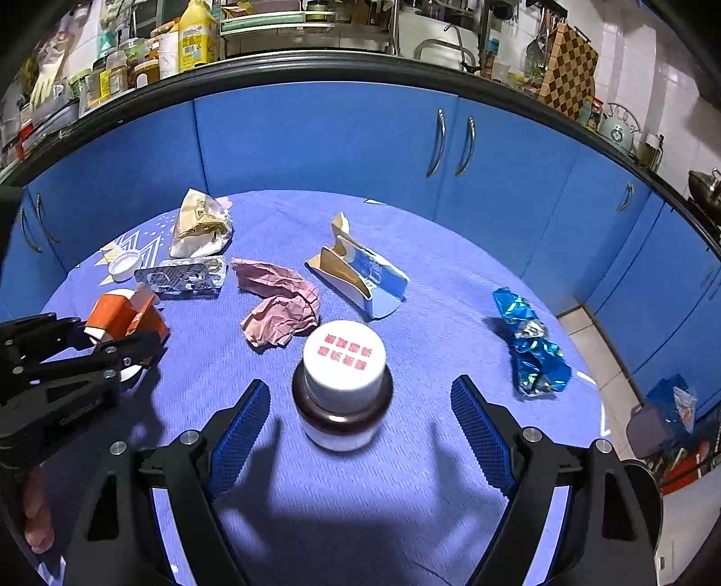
[request] Between the brown pill bottle near (342, 392) and the point at (312, 488), which is nearer the lens?
[reply] the brown pill bottle near (342, 392)
[request] From the point at (257, 263), how far is the round blue-clothed table near (405, 518)?
[reply] approximately 7.2 in
[request] What distance separates the round blue-clothed table near (405, 518) from the camera?
[reply] approximately 4.3 in
[request] How far apart, point to point, are the point at (247, 442) and the point at (384, 130)?
[reply] approximately 15.4 in
[request] How much is the distance from the brown pill bottle near (342, 392) to the point at (534, 379)?
[reply] approximately 5.4 in
[request] What's the camera depth reading for the point at (216, 284)?
[reply] approximately 7.9 in
[request] From where the camera is, is the point at (257, 263) the more distant one compared to the point at (247, 442)? (Y/N)
[reply] Y
